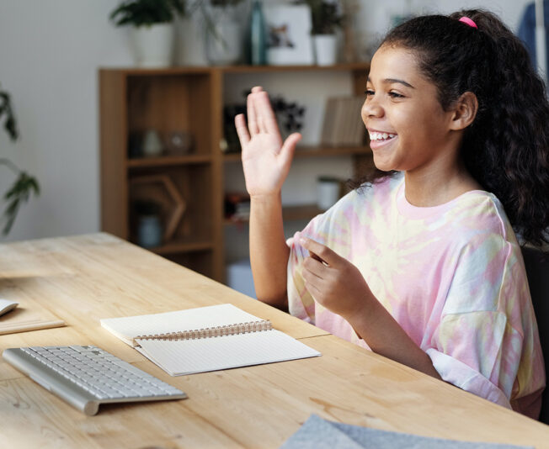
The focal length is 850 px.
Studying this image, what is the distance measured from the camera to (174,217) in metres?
4.05

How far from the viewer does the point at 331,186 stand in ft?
14.2

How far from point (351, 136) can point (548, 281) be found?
2.88 meters

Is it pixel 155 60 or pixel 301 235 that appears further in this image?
pixel 155 60

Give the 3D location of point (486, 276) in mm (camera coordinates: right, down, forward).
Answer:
(359, 88, 1442)

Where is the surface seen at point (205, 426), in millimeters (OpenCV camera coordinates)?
(-85, 247, 1038)

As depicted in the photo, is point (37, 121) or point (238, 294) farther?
point (37, 121)

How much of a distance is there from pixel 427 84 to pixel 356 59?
2.90 meters

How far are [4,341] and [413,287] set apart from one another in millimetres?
735

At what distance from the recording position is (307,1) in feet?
13.8

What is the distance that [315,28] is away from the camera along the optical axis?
13.9ft

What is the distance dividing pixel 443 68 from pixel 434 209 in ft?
0.86

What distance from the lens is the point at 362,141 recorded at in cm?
441

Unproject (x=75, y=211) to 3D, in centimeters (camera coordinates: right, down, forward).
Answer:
(-92, -6, 394)

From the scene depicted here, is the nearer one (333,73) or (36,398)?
(36,398)

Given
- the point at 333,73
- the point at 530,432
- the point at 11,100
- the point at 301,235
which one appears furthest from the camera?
the point at 333,73

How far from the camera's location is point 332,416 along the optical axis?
1.06 metres

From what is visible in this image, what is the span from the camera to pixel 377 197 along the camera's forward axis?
1806 millimetres

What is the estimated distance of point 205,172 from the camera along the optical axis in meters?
4.07

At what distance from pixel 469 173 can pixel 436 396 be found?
0.63 m

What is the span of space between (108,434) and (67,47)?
10.1ft

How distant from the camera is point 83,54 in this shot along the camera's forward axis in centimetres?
386

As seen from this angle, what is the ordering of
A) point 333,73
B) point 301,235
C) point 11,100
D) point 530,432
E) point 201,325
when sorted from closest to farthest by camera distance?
point 530,432, point 201,325, point 301,235, point 11,100, point 333,73
